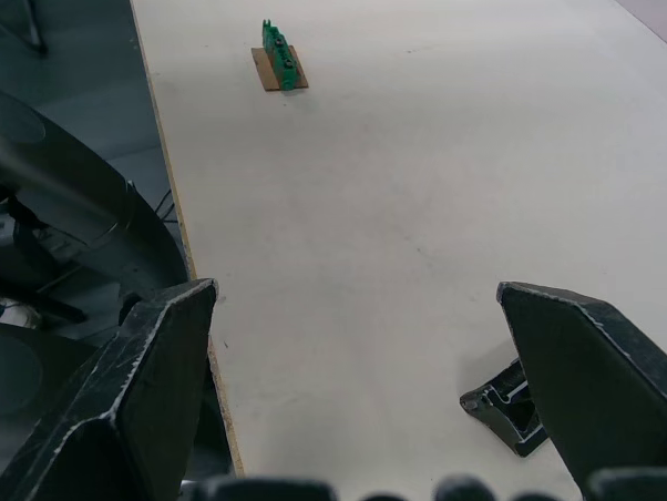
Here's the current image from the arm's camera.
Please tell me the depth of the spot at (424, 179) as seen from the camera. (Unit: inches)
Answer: It's roughly 8.8in from the lens.
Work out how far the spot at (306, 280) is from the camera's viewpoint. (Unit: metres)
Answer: Depth: 0.184m.
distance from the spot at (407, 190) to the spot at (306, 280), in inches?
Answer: I get 2.8in.
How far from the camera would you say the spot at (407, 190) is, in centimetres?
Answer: Roughly 21.7cm from the viewpoint.
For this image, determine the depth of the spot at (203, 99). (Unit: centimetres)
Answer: I'd say 23.7cm.
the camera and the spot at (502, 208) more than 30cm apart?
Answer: No.
